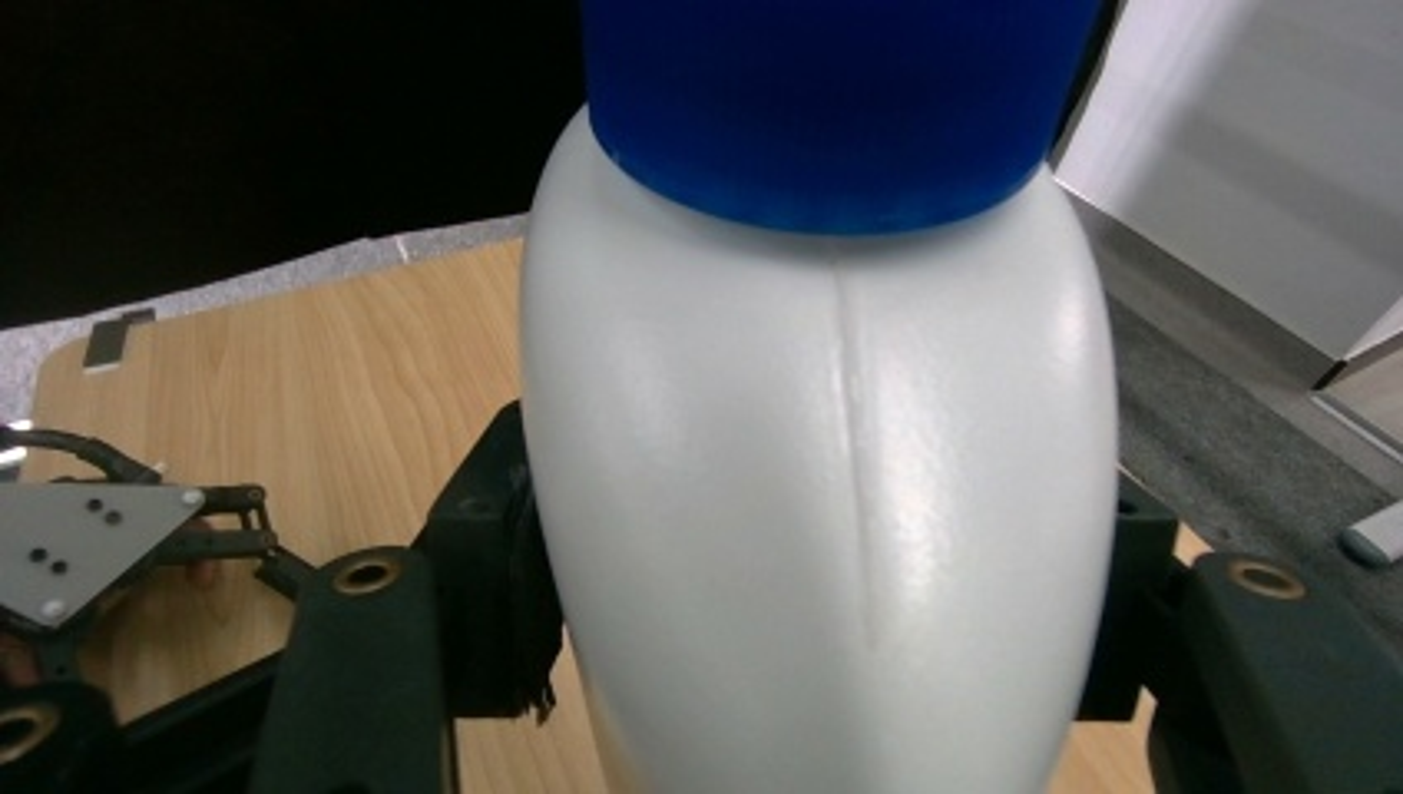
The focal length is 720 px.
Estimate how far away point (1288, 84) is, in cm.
124.3
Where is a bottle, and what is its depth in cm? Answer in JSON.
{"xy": [828, 497], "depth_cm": 5.7}
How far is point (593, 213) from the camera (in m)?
0.067
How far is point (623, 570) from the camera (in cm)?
6.0
